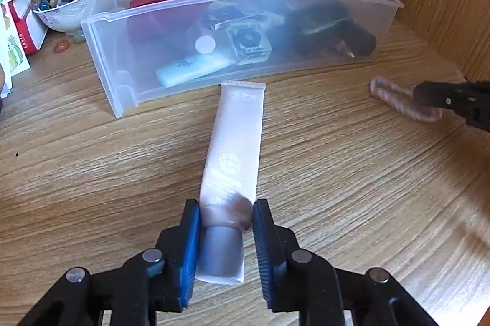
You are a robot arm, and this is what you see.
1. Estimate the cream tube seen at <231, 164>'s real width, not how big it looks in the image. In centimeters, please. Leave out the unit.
2.7
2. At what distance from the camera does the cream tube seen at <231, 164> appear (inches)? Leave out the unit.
5.2
